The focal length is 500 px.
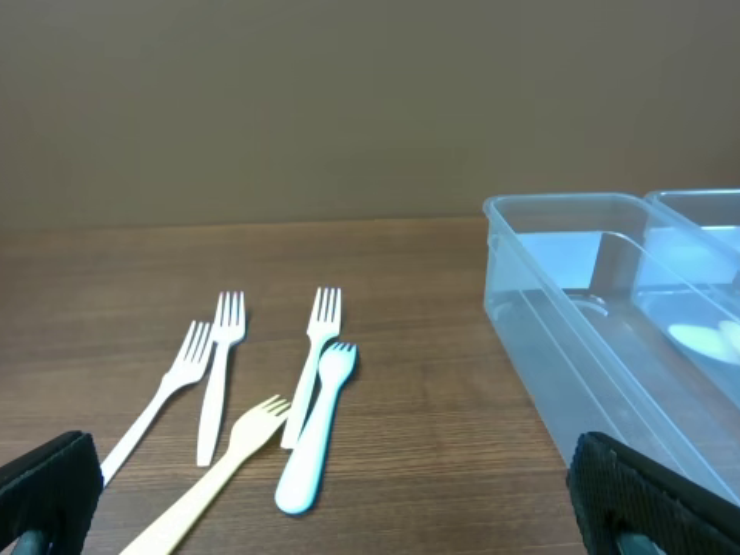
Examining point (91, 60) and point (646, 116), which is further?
point (646, 116)

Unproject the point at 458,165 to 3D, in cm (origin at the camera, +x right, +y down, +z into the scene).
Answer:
(10.4, -13.3, 60.4)

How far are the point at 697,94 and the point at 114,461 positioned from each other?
684mm

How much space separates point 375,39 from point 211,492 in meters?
0.46

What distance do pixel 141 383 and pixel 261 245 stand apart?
0.23 meters

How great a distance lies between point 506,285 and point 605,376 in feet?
0.48

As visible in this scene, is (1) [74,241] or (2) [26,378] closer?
(2) [26,378]

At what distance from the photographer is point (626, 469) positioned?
0.264 feet

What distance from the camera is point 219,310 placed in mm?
443

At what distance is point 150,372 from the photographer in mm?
372

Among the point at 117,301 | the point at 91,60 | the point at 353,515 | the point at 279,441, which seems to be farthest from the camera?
the point at 91,60

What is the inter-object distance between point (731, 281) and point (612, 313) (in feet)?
0.35

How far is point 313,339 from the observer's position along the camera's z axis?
40.8cm

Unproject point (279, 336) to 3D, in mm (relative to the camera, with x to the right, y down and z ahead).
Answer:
(-76, 49, 413)

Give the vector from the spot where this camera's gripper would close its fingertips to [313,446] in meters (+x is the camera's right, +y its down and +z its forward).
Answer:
(-0.029, 0.071, 0.215)

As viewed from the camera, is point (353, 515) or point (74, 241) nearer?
point (353, 515)

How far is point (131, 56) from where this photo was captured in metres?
0.51

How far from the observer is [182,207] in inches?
23.39

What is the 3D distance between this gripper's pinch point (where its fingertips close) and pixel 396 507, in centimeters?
20.8

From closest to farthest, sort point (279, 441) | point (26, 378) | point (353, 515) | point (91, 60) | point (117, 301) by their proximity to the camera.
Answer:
point (353, 515)
point (279, 441)
point (26, 378)
point (117, 301)
point (91, 60)

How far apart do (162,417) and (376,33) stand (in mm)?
423

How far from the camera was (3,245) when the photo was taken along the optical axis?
555 mm

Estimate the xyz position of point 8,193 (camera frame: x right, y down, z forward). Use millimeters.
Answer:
(-428, -100, 563)

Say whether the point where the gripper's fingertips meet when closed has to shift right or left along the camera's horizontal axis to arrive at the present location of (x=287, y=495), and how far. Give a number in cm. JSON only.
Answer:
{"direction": "left", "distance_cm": 4.0}

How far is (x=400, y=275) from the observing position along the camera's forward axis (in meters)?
0.51

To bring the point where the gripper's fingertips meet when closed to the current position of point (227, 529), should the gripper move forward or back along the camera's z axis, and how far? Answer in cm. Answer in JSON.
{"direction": "forward", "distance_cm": 16.9}

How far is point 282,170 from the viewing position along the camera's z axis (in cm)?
58.5
